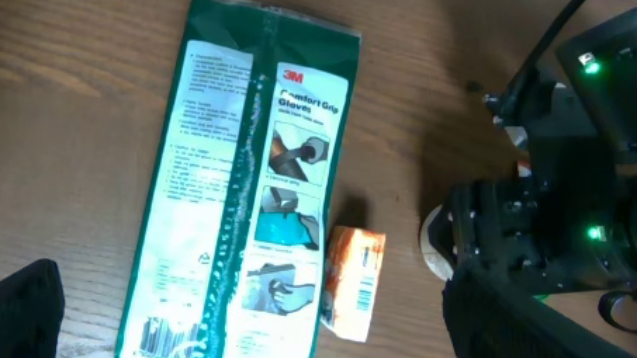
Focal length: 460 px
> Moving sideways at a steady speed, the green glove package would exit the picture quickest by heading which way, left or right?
left
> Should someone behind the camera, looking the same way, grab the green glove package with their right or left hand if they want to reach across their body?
right
